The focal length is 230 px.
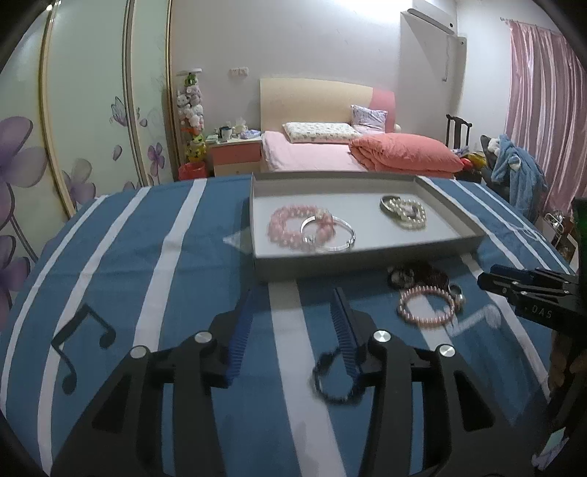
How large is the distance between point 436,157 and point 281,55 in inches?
65.12

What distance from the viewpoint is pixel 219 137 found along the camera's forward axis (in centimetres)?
182.4

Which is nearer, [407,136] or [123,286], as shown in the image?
[123,286]

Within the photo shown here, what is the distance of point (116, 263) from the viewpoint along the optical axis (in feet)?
0.726

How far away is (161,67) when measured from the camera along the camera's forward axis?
1268 mm

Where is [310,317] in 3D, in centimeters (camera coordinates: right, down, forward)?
(1.5, 6.8, 18.6)

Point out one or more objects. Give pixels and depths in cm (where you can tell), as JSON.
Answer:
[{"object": "pearl bracelet", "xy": [405, 214]}, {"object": "silver bangle", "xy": [330, 235]}, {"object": "blue cloth", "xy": [176, 257], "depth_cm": 23.8}, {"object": "bed", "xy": [330, 150], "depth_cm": 160.3}, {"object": "shallow grey tray", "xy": [367, 261], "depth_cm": 21.7}, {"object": "pink curtain", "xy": [539, 92]}]

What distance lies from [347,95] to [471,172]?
59.75 inches

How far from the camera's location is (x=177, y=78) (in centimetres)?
147.3

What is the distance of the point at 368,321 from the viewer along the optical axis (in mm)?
86

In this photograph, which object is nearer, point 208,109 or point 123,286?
point 123,286

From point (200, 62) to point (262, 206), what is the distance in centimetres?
213.8

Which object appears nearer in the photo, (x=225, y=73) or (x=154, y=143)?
(x=154, y=143)

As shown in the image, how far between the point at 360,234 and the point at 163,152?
1935 millimetres

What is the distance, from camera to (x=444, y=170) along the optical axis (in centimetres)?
119.1

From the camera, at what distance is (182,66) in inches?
57.31

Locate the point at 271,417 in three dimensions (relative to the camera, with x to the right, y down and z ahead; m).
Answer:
(-0.015, 0.120, 0.117)

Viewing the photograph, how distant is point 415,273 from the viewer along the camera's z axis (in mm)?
222
